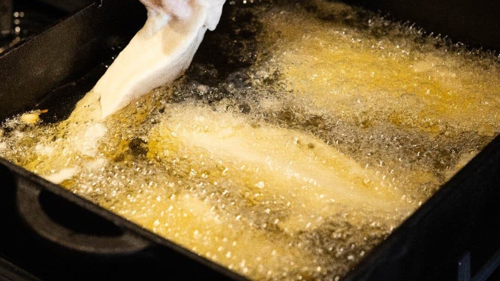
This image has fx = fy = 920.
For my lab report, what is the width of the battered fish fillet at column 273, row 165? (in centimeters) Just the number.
7

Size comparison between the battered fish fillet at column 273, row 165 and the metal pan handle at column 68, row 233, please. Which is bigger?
battered fish fillet

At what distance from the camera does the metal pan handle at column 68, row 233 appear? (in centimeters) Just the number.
65

